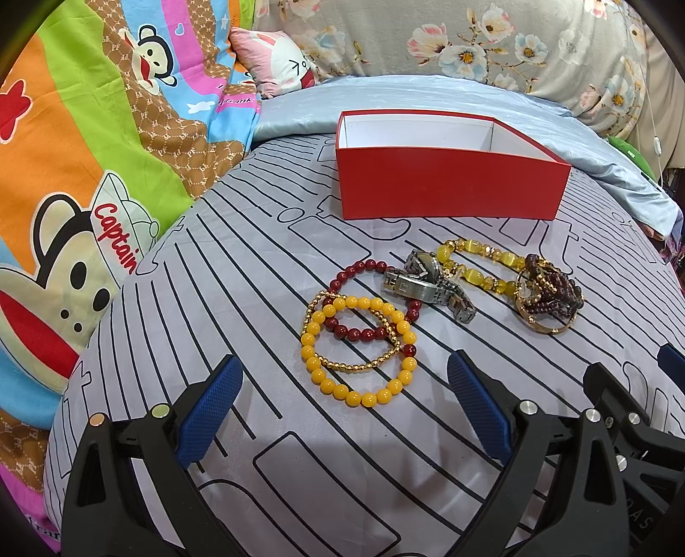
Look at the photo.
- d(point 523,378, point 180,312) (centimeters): 23.2
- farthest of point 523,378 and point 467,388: point 523,378
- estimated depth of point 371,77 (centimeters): 85.4
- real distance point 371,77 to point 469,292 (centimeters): 108.7
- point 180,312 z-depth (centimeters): 17.0
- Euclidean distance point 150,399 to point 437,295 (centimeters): 19.6
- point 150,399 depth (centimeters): 12.1
